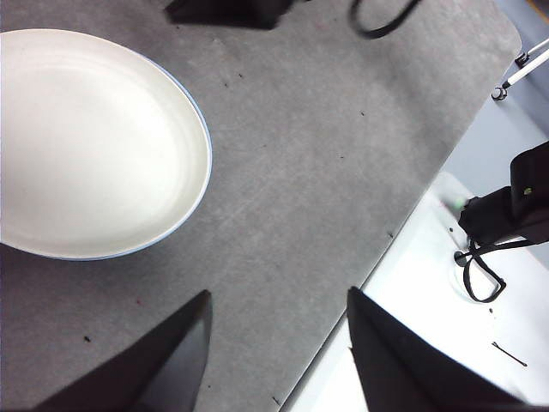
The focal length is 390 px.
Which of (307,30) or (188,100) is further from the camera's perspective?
(307,30)

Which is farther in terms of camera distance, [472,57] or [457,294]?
[472,57]

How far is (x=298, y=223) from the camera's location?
40.1cm

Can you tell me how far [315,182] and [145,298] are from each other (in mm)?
212

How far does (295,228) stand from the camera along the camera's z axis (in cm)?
39.7

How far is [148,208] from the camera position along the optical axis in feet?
1.033

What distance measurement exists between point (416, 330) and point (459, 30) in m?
0.535

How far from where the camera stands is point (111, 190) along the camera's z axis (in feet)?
1.032

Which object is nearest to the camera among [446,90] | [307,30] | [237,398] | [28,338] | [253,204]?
[28,338]

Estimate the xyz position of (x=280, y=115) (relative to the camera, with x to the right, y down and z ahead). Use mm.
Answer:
(0, -103, 439)

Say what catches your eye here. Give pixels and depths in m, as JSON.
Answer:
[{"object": "white plate", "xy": [86, 142], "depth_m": 0.318}]

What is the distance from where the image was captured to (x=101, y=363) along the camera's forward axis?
0.285m

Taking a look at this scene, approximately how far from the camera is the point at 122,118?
329 millimetres

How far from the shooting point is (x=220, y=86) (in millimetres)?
415

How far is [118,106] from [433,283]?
376 millimetres

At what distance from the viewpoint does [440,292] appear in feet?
1.477

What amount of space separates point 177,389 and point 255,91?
1.254 ft

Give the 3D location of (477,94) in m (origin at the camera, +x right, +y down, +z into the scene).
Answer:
(0.317, -0.180, 0.632)
